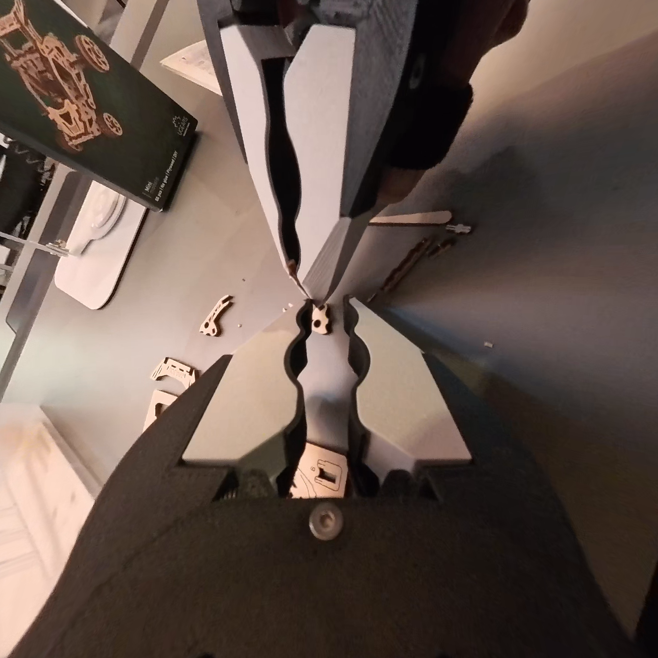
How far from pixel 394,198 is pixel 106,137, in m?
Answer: approximately 0.260 metres
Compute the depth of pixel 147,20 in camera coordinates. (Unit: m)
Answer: approximately 0.414 metres
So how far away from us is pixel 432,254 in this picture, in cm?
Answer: approximately 13.4 centimetres
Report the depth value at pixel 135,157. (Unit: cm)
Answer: approximately 23.7 centimetres
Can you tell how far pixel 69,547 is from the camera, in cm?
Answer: approximately 17.5 centimetres
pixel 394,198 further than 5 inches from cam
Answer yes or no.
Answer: no
